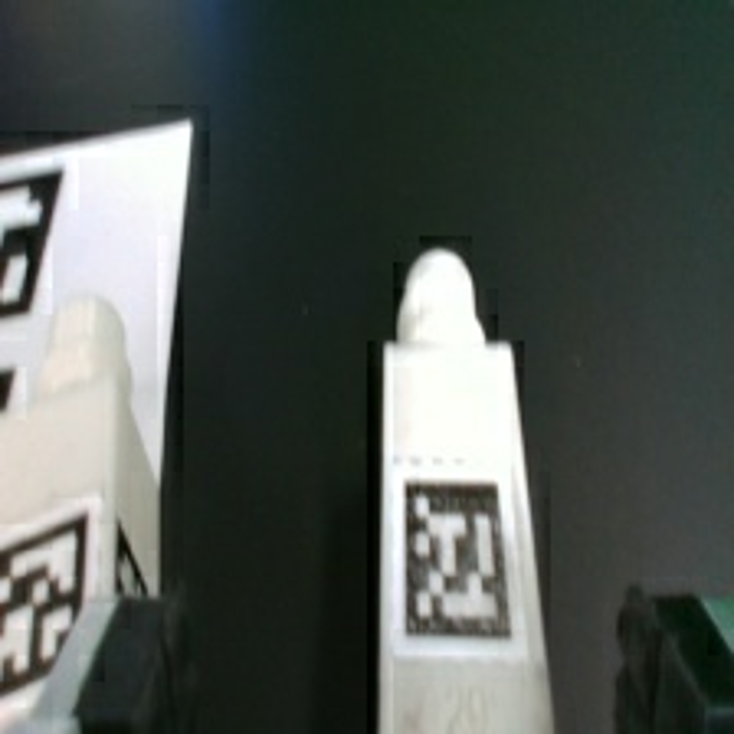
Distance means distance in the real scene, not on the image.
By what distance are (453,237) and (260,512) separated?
0.09m

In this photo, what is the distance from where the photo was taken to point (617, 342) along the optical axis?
0.17m

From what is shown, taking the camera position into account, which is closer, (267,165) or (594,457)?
(594,457)

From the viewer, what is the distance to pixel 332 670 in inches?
5.04

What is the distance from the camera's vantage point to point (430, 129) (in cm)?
21.2

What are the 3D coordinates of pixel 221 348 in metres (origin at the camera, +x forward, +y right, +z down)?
(0.170, -0.050, -0.002)

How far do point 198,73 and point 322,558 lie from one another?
0.486 ft

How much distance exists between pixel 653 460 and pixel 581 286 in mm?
42

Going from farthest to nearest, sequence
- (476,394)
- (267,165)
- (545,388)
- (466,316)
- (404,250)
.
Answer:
1. (267,165)
2. (404,250)
3. (545,388)
4. (466,316)
5. (476,394)

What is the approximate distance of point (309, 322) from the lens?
0.568 feet

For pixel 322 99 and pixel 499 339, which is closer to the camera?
pixel 499 339

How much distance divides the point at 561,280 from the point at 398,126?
76 mm

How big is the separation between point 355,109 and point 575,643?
14.6 cm

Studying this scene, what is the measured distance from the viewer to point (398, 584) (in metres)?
0.10

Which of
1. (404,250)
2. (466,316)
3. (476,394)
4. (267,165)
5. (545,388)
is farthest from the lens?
(267,165)

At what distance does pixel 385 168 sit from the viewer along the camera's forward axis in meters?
0.20

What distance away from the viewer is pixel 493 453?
0.11 metres

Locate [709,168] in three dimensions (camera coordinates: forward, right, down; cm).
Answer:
(19.5, 12.7, -4.1)

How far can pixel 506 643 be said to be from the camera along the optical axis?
0.302 ft

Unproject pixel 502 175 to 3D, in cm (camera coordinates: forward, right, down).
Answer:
(20.0, 5.1, -4.0)

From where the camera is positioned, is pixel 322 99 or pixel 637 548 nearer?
pixel 637 548

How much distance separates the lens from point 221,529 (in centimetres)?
14.4

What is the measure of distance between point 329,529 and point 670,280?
124mm
